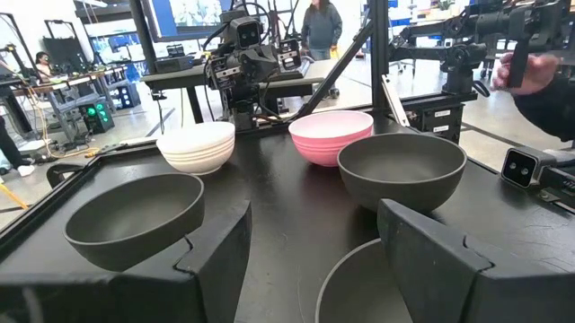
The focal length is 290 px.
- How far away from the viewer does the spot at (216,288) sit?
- 69mm.
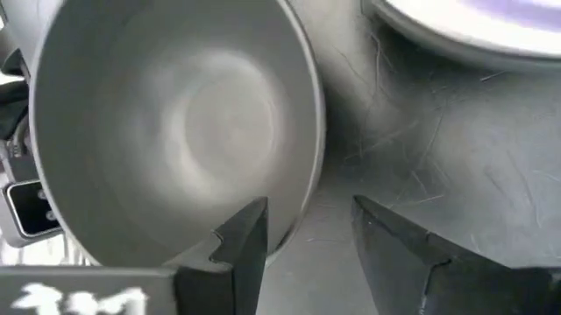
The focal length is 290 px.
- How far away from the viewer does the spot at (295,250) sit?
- 195mm.
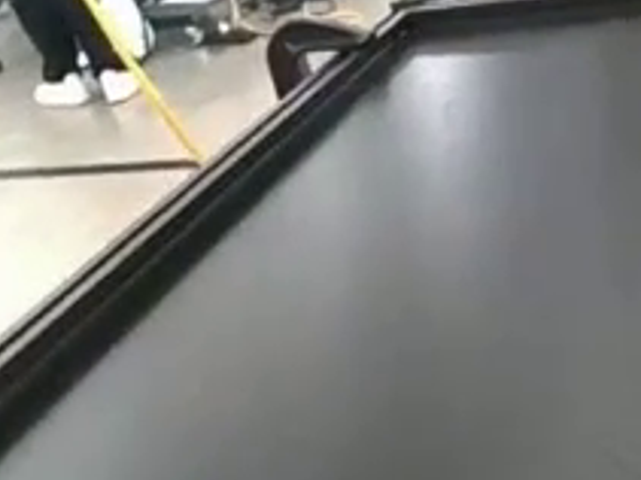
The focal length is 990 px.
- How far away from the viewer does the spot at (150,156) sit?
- 3472mm.
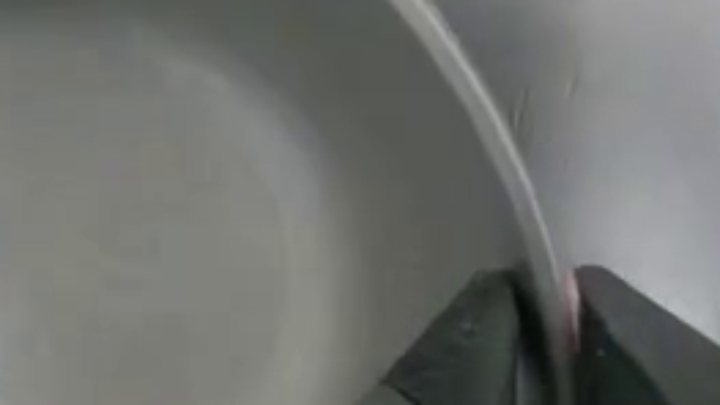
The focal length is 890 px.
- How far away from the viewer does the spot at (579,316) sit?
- 95mm.
